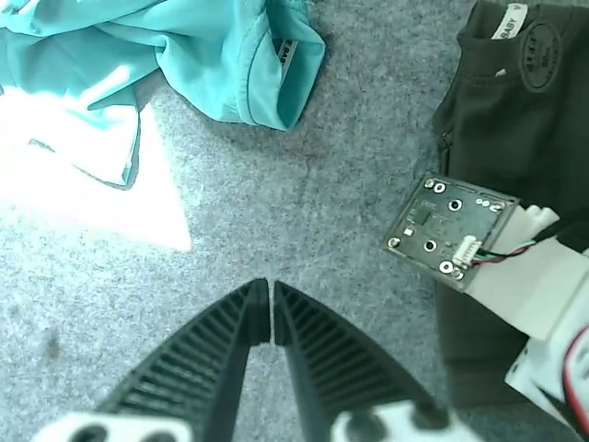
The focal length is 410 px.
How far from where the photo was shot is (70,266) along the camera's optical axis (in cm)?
27.8

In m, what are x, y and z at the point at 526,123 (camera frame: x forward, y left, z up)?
(0.226, -0.127, 0.053)

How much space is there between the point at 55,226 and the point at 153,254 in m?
0.07

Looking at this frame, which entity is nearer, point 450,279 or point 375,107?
point 450,279

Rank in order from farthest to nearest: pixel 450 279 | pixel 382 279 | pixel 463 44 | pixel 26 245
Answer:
1. pixel 26 245
2. pixel 382 279
3. pixel 463 44
4. pixel 450 279

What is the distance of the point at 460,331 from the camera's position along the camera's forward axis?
23.9 cm

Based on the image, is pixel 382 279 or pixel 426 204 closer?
pixel 426 204

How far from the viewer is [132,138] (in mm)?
268

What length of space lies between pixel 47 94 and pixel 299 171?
0.552ft

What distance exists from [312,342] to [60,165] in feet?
0.82

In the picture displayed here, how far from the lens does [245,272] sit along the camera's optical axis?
263 mm

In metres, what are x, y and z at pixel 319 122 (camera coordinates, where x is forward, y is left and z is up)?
(0.259, -0.017, 0.062)

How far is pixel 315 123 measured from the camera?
0.26m

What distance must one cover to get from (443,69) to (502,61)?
0.04 meters

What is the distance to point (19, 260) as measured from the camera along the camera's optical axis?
28.1cm

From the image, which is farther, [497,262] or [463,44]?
[463,44]

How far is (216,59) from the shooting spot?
0.24 meters

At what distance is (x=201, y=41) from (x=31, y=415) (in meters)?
0.27

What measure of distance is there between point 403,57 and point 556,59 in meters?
0.08

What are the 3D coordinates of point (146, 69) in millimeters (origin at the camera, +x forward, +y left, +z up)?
(262, 92, 96)

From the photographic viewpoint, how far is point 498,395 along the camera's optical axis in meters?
0.24

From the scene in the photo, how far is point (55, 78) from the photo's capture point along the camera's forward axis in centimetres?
26.8

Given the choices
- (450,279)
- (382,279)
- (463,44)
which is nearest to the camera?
(450,279)
